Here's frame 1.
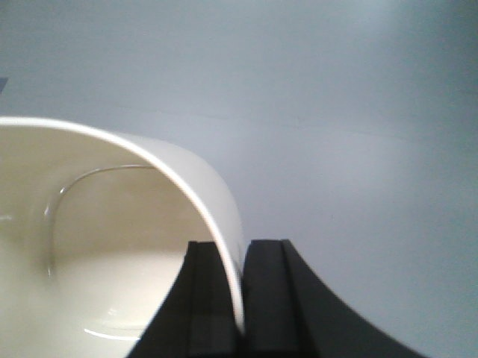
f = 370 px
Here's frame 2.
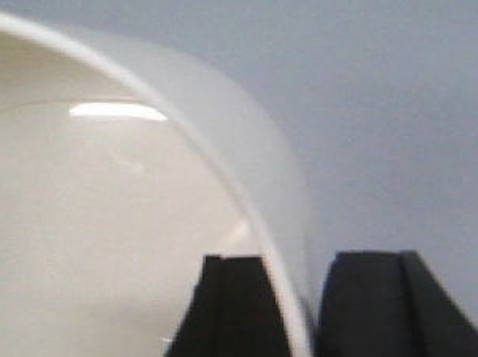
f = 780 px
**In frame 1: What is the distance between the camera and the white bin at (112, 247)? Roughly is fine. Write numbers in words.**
Seventeen centimetres

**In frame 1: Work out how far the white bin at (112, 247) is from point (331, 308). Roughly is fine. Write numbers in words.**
Twelve centimetres

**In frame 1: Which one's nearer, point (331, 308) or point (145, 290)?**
Point (331, 308)

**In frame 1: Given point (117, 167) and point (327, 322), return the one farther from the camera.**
Point (117, 167)

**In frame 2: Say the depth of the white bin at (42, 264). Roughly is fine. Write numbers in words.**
Seventeen centimetres

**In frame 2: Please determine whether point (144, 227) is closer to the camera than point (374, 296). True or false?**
False

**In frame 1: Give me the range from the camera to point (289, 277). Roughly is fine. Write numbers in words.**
Nine centimetres

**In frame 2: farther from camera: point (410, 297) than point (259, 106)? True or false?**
False

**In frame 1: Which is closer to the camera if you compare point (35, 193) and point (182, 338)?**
Point (182, 338)

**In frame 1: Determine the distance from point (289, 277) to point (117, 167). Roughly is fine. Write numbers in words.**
Nine centimetres

